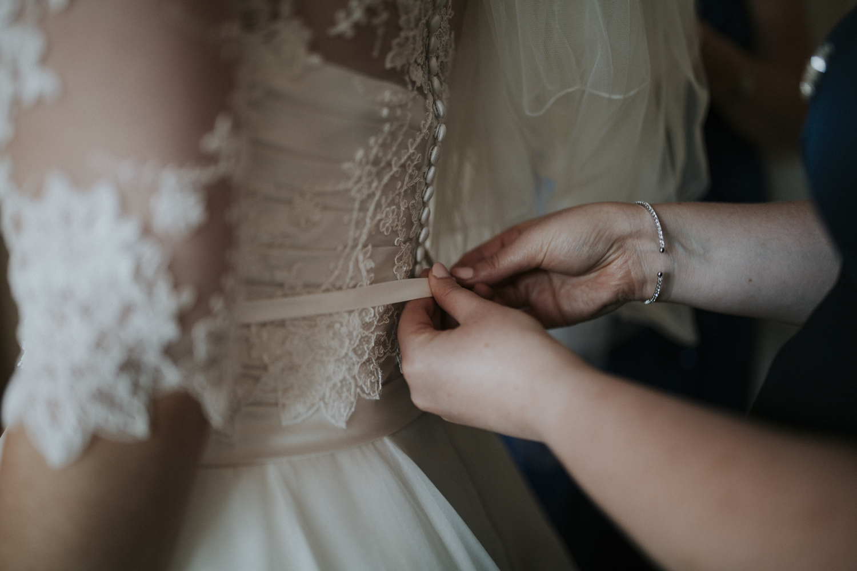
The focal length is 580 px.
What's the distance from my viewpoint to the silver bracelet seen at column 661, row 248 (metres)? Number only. 0.359
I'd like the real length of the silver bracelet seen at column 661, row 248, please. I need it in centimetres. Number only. 6.0
